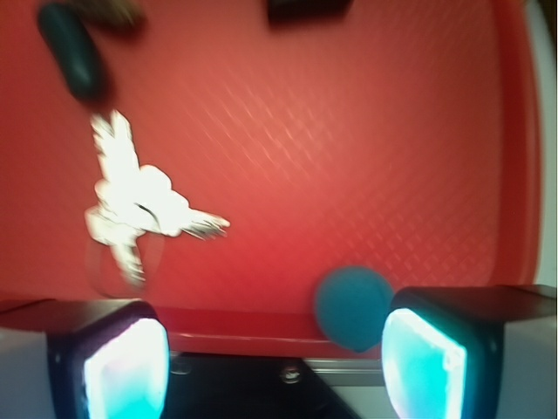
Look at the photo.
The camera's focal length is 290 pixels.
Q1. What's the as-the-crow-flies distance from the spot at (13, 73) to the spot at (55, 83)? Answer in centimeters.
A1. 3.6 cm

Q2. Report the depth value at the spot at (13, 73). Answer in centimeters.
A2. 17.1 cm

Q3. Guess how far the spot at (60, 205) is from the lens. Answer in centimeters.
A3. 17.2 cm

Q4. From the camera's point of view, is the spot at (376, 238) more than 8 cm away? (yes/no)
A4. yes

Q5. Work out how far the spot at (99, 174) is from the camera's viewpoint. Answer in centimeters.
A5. 17.1 cm

